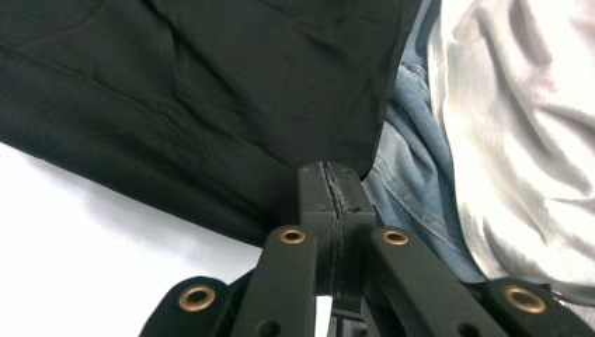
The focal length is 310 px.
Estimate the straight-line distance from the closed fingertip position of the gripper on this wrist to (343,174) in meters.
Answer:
0.009

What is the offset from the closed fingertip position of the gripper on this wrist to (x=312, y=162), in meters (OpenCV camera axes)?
(-0.001, -0.011, 0.062)

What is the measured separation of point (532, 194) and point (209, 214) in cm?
25.0

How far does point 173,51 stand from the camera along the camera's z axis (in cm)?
17.4

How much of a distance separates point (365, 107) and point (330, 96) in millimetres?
23

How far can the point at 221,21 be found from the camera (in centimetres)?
18.4

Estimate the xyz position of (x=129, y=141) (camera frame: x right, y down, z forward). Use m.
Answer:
(-0.085, -0.014, 0.153)

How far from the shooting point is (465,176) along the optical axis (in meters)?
0.258

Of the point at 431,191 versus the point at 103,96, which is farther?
the point at 431,191

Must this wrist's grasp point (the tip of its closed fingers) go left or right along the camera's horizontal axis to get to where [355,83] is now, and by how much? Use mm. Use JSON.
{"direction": "right", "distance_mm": 27}

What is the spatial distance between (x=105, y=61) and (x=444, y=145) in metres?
0.251

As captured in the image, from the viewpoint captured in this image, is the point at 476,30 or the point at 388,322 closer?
the point at 388,322

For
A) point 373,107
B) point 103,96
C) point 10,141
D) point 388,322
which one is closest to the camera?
point 388,322

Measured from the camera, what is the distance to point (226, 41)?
0.595 ft

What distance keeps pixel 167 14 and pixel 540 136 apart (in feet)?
0.907

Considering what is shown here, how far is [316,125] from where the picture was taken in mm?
183

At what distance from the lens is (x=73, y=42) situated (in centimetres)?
16.4

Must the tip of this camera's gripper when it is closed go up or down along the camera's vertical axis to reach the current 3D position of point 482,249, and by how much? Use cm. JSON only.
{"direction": "down", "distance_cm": 6.5}

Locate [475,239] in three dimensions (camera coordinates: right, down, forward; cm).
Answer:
(15.7, 6.3, 26.9)

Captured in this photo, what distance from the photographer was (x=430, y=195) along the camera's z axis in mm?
264

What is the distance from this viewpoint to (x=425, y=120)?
264 mm

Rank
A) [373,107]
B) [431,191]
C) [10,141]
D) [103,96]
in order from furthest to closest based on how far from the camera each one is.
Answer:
1. [431,191]
2. [373,107]
3. [103,96]
4. [10,141]

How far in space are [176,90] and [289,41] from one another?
76 mm

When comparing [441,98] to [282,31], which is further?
[441,98]

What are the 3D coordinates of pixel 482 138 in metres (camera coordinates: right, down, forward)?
(0.154, -0.025, 0.252)

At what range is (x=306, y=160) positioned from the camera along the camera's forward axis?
17.5 centimetres

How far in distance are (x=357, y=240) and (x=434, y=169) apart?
206mm
